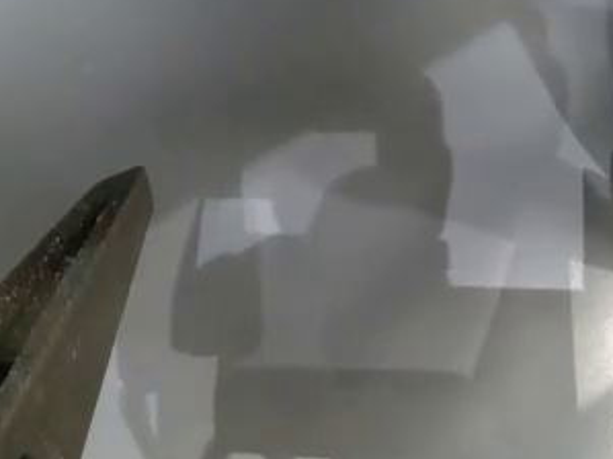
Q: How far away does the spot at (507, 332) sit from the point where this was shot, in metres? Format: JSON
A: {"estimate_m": 0.159}
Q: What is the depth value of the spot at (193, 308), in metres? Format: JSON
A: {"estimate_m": 0.177}
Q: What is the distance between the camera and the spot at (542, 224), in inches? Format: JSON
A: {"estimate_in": 6.4}
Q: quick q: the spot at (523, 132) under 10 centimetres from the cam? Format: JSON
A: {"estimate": false}
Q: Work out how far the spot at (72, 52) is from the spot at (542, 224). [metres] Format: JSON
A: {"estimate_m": 0.140}
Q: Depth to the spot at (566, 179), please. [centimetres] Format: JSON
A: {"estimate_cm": 16.2}
